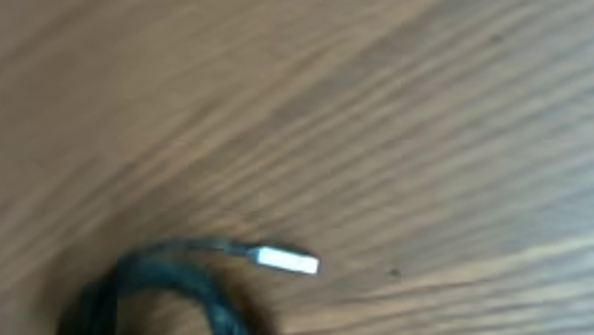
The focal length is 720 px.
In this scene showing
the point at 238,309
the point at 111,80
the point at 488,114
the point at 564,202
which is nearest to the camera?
the point at 564,202

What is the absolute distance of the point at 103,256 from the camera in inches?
17.27

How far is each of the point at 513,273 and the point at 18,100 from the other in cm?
34.4

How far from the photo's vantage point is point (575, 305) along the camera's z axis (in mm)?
274

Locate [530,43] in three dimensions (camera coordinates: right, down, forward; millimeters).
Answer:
(97, -51, 295)

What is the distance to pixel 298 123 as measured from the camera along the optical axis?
362 mm

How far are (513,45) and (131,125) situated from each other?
8.95 inches

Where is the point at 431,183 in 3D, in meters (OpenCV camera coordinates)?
(0.060, 0.007, 0.316)

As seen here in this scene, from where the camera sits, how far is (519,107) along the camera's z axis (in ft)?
0.97

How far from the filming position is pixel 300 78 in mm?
363

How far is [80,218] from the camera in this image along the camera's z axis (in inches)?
17.82

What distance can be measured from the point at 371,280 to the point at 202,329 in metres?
0.11

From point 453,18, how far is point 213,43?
137 mm

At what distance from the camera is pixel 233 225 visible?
382mm

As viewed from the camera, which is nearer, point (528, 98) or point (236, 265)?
point (528, 98)

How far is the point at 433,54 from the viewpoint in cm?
32.1

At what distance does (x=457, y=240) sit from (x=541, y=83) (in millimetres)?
75

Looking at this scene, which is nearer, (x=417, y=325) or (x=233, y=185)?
(x=417, y=325)

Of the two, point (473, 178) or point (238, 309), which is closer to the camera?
point (473, 178)

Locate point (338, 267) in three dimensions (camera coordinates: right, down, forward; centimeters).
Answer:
(2.0, 4.8, 34.2)

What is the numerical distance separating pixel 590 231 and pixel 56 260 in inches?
12.85

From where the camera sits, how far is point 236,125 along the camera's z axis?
1.264ft

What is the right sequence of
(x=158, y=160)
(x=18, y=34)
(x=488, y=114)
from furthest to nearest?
1. (x=18, y=34)
2. (x=158, y=160)
3. (x=488, y=114)
